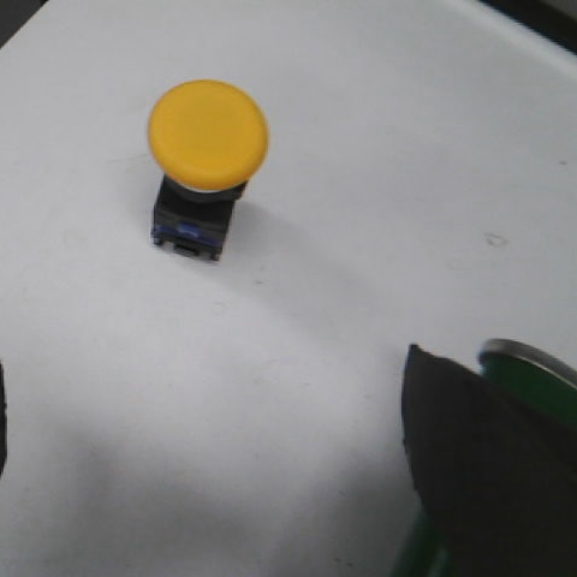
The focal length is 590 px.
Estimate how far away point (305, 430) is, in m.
0.226
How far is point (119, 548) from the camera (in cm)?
21.0
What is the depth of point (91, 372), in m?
0.229
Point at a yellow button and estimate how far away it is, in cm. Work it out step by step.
Position in the image: (207, 131)
Edges: (148, 135), (267, 135)
Span in pixels = 267 - 148 = 119 px
Physical span ≈ 3.7 cm
Distance from the camera = focal length · physical span / span in pixels = 590 · 3.7 / 119 = 18.3 cm
